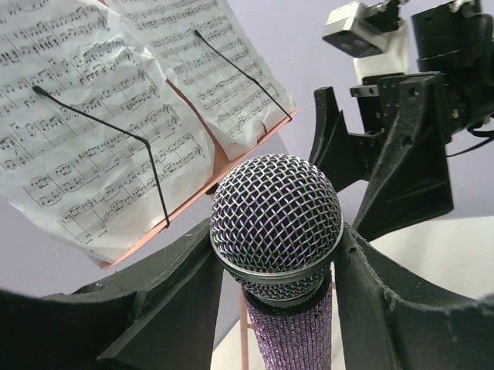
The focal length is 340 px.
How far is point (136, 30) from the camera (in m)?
0.413
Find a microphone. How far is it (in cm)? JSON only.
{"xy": [275, 221], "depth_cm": 10.4}
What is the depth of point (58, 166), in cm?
31.3
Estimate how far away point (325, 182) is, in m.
0.118
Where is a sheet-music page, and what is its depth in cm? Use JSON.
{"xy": [69, 169], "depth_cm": 31.8}
